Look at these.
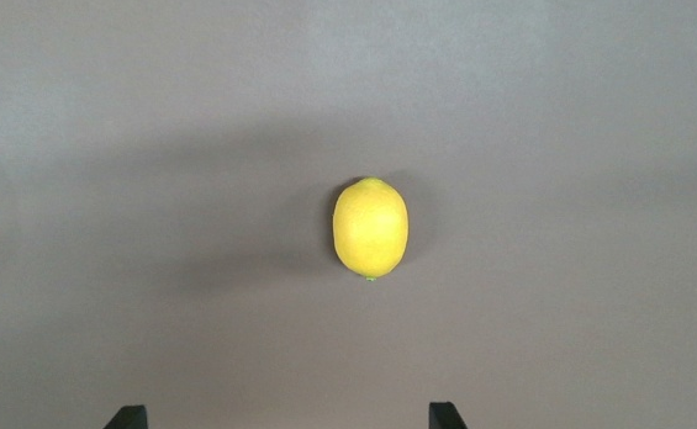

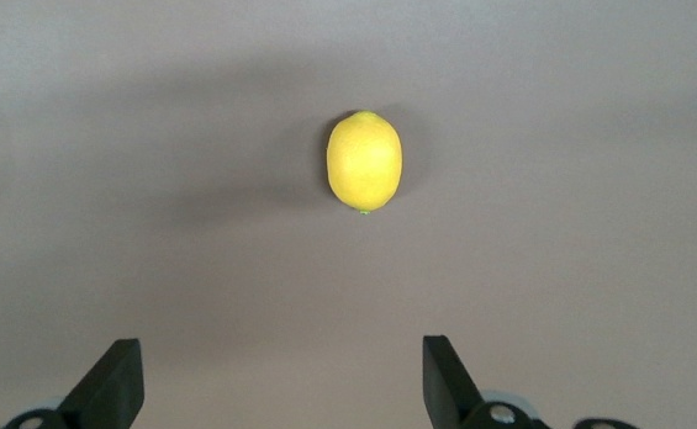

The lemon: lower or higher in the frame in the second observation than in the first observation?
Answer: higher
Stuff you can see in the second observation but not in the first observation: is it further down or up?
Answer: down
